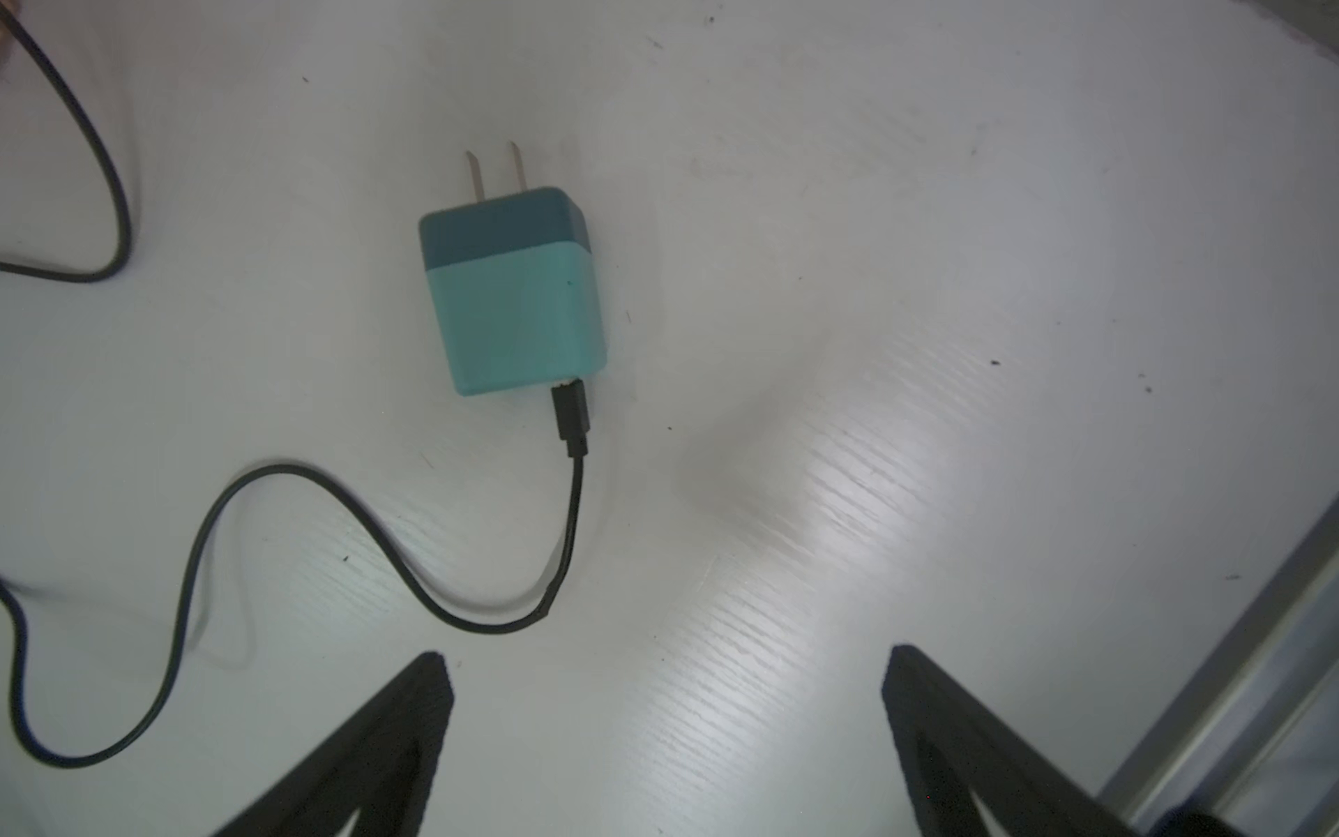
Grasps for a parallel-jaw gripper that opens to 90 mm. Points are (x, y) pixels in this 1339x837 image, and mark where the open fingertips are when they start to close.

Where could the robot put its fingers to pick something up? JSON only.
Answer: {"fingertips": [[531, 448], [582, 184]]}

